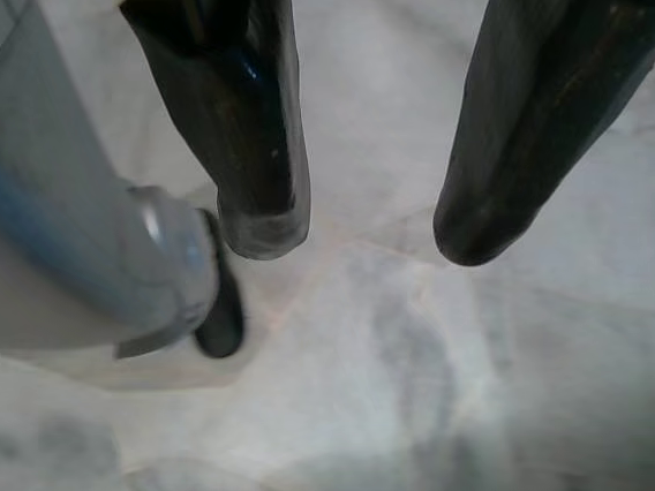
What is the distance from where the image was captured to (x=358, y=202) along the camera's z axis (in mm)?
616

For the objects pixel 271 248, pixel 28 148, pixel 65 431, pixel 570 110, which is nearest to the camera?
pixel 570 110

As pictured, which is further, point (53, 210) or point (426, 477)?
point (426, 477)

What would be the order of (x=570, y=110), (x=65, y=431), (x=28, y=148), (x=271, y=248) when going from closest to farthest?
(x=570, y=110), (x=271, y=248), (x=28, y=148), (x=65, y=431)

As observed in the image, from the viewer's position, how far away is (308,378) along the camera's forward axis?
0.573 m

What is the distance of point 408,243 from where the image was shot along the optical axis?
24.05 inches

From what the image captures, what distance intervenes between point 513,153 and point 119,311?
0.582ft

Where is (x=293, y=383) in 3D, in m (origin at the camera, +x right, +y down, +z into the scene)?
(-0.043, 0.174, 0.571)

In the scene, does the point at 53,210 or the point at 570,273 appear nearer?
the point at 53,210

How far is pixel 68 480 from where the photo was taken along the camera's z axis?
0.538 m

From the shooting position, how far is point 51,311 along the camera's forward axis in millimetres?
173

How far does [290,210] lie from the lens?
8.0cm

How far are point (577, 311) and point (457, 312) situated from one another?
0.553 ft

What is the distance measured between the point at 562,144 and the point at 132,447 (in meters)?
0.612

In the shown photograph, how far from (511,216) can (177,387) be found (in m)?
0.562

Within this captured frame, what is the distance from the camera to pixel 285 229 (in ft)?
0.280

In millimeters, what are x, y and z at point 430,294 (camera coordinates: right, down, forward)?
(137, 65, 600)

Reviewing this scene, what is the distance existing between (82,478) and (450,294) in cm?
50.6

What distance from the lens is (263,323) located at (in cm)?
58.3

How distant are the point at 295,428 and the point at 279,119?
0.558 meters

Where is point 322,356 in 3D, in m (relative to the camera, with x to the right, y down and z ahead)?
(-0.007, 0.142, 0.579)

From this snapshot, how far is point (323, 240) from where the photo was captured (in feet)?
1.986

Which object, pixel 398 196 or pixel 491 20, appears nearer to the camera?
pixel 491 20
